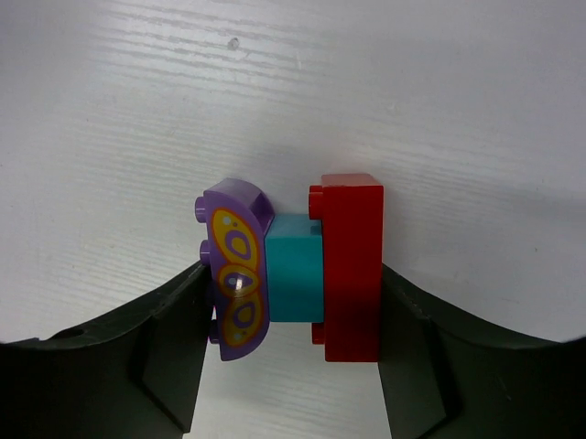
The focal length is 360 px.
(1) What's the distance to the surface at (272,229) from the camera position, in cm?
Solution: 12.7 centimeters
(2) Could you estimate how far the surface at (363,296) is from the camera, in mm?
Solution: 120 millimeters
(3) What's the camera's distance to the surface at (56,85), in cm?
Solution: 14.6 centimeters
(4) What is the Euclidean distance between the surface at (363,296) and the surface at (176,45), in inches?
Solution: 4.6 inches
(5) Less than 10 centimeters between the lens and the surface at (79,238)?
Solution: Nope
